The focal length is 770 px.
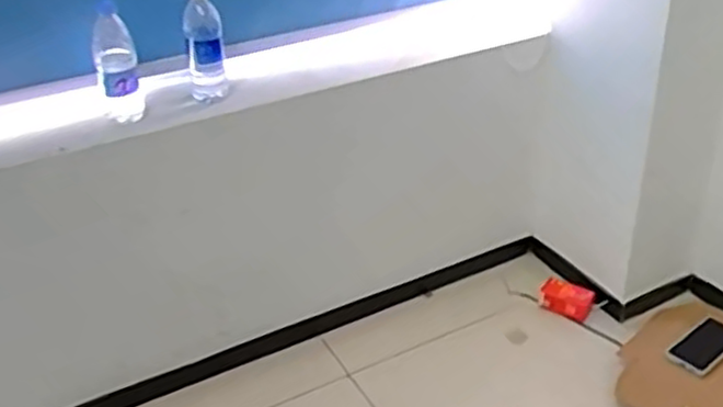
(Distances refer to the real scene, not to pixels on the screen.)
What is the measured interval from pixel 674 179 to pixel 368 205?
616mm

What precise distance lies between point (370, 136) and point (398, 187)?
155mm

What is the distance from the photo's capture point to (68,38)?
1150 millimetres

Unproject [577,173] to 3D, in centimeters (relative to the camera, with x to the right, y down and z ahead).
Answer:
(49.4, -6.8, 176.5)

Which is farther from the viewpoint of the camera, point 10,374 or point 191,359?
point 191,359

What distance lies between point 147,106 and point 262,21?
0.863 ft

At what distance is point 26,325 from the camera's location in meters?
1.323

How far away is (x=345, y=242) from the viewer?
5.363ft

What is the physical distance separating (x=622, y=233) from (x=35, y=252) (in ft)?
4.149

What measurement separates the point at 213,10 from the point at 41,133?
33.0 cm

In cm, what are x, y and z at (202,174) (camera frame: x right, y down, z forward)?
(-28.5, -5.1, 138.5)

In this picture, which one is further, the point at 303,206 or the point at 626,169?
the point at 626,169

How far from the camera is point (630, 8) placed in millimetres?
1621

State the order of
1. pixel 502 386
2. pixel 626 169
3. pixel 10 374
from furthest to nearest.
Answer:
1. pixel 626 169
2. pixel 502 386
3. pixel 10 374

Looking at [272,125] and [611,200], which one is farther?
[611,200]

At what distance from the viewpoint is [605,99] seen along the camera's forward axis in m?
1.698

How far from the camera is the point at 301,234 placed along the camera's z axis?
5.160 ft

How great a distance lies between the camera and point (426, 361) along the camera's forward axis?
1566mm

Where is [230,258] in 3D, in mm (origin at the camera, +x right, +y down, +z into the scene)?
(-254, 106, 1504)

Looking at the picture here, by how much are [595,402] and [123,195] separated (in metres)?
0.933

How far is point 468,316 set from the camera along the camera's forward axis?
1664mm

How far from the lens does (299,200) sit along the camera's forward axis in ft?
5.058

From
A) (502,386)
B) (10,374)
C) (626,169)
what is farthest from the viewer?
(626,169)
